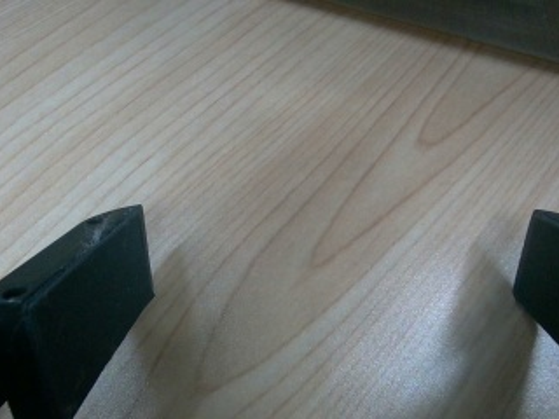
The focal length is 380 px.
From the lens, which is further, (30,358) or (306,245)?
(306,245)

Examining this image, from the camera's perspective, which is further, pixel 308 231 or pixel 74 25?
pixel 74 25

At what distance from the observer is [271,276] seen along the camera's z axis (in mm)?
98

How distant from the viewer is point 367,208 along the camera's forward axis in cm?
10.5

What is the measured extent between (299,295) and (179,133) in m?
0.062

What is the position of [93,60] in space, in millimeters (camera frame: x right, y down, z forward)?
(-64, -51, 132)

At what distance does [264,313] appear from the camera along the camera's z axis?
0.094m

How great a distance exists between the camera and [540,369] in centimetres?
8.6

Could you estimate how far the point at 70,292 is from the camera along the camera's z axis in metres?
0.062

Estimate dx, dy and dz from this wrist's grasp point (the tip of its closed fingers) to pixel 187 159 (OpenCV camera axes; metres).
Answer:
(-0.042, -0.022, 0.001)

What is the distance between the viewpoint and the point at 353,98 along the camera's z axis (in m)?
0.121

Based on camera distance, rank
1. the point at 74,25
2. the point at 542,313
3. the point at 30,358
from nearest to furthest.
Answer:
the point at 30,358, the point at 542,313, the point at 74,25

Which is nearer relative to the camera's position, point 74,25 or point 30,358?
point 30,358

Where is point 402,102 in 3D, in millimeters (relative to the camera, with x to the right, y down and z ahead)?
(40, -35, 120)

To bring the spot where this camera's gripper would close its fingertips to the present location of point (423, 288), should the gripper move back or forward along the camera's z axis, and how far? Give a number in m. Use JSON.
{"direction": "back", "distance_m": 0.018}

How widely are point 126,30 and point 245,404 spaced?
0.425ft

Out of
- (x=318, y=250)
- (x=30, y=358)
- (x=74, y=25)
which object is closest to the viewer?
(x=30, y=358)

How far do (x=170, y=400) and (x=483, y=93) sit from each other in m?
0.127

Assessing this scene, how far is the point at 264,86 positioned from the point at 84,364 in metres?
0.094

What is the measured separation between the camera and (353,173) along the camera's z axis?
11.0 centimetres

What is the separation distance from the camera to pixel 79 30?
0.139 metres

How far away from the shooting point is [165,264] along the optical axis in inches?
3.95

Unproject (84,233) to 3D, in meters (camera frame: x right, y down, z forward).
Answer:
(-0.037, 0.004, 0.073)

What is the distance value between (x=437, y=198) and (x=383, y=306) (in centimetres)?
3.5

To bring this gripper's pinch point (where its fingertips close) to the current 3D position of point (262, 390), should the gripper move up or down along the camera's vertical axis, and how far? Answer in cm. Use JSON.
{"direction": "down", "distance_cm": 3.4}

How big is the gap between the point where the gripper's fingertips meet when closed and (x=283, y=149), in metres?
0.029
